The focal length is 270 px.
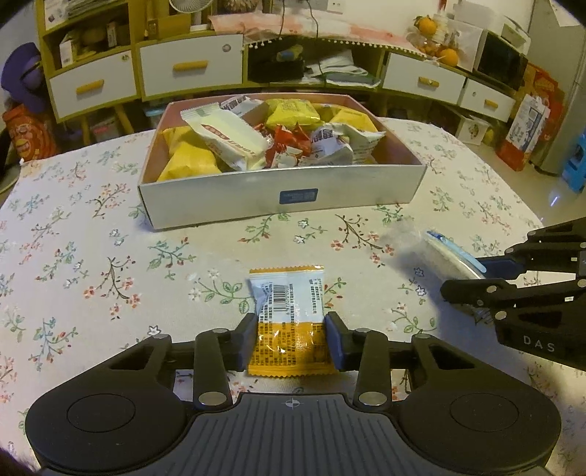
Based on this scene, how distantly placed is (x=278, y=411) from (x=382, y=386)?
0.029 meters

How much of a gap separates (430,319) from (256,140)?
8.26 inches

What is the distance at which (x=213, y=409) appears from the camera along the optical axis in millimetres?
58

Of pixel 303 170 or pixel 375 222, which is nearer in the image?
pixel 303 170

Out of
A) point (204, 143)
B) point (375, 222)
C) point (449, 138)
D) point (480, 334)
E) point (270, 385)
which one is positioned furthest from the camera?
point (449, 138)

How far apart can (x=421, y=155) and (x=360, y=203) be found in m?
0.182

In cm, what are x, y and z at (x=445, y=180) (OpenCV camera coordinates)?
(19.7, -9.4, 30.7)

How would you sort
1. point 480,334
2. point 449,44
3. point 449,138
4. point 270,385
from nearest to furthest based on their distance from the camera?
point 270,385 → point 480,334 → point 449,138 → point 449,44

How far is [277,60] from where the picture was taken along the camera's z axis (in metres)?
0.782

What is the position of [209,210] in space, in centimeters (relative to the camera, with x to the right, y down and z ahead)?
(-6.7, -3.4, 20.9)

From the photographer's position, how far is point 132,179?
25.6 centimetres

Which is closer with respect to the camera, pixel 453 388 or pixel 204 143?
pixel 453 388

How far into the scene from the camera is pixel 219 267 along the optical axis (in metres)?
0.195

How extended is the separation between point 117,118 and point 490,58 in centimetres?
171.0

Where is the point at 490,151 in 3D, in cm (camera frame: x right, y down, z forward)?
(117.7, -61.0, 124.5)

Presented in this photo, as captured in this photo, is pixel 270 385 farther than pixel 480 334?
No

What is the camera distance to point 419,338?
0.304 ft

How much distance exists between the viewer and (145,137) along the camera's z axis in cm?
31.6

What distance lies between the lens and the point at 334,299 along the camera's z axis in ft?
0.596

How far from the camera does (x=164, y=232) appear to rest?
211mm

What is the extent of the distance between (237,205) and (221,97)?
197mm

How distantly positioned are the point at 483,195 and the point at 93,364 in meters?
0.449

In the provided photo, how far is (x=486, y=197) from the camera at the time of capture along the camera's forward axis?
0.298 m
